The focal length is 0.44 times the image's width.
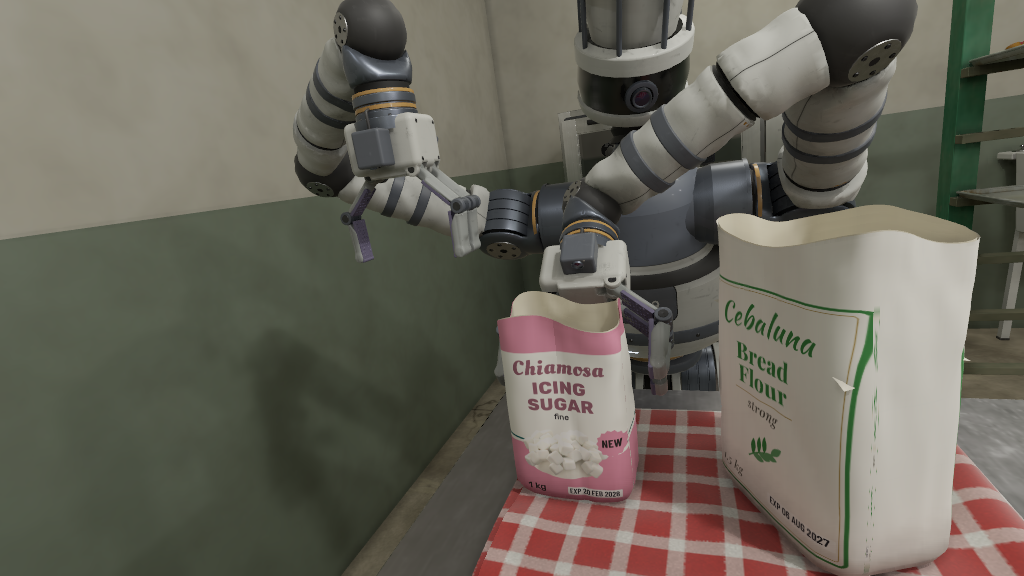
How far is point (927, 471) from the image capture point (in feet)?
0.807

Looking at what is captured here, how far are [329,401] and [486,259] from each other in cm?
131.0

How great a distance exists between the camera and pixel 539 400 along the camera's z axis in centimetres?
34.1

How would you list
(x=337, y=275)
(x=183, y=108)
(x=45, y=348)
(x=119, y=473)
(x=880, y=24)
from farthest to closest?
1. (x=337, y=275)
2. (x=183, y=108)
3. (x=119, y=473)
4. (x=45, y=348)
5. (x=880, y=24)

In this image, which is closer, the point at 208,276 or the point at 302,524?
the point at 208,276

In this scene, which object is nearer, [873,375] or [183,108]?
[873,375]

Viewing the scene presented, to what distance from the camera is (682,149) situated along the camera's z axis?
44.0 centimetres

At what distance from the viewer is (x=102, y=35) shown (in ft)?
2.902

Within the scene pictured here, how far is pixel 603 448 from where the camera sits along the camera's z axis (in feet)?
1.101

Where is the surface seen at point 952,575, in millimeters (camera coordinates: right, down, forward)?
(245, 160, 260)

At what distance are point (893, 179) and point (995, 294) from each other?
2.466ft

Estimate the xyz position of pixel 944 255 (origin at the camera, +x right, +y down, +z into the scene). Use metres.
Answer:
(0.206, -0.015, 0.222)

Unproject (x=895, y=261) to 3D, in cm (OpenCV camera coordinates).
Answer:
(18.0, -1.2, 22.0)

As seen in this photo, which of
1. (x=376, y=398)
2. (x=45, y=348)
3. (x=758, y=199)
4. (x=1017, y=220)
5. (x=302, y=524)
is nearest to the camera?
(x=758, y=199)

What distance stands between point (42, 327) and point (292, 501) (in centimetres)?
71.2

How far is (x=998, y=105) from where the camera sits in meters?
2.102

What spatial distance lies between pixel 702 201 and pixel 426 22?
1.865m

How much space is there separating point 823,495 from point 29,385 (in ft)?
3.549

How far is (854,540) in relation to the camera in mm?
253

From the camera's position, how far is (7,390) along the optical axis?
73.6 centimetres

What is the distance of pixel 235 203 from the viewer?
113.1 centimetres

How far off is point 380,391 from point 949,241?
1.581 meters

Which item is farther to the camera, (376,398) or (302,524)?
(376,398)
